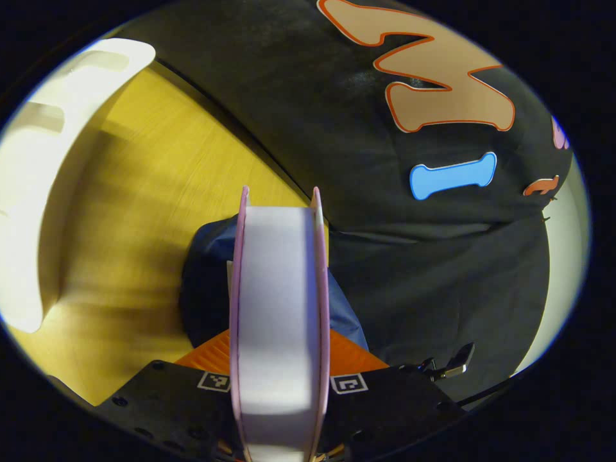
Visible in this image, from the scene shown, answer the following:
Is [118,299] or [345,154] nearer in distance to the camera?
[118,299]

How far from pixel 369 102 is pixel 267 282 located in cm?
32.7

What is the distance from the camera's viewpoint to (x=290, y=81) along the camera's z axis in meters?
0.223

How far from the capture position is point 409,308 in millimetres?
789

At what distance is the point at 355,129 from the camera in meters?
0.316

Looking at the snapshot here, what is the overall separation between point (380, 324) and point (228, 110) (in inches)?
40.67

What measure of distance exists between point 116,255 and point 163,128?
0.228 m

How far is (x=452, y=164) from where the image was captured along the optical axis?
359mm

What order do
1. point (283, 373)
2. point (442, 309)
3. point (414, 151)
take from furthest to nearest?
1. point (442, 309)
2. point (414, 151)
3. point (283, 373)

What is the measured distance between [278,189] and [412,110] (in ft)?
1.192

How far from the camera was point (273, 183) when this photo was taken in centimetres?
47.2

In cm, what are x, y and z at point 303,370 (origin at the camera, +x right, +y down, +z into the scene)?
(0.0, 6.3, 6.4)

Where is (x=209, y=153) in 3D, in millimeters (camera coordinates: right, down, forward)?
(-173, -161, 315)

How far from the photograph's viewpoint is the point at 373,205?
53.9 centimetres

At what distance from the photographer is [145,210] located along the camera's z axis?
8.30 inches

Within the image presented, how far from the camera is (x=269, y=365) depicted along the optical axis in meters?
0.063

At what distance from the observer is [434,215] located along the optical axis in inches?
22.60

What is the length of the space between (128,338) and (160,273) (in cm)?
12.3

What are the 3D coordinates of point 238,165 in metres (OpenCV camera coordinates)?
(-0.137, -0.150, 0.377)

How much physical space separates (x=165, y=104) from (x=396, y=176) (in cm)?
49.1

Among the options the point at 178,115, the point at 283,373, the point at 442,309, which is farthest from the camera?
the point at 442,309

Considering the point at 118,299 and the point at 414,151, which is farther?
the point at 414,151

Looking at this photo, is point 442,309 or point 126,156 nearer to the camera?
point 126,156
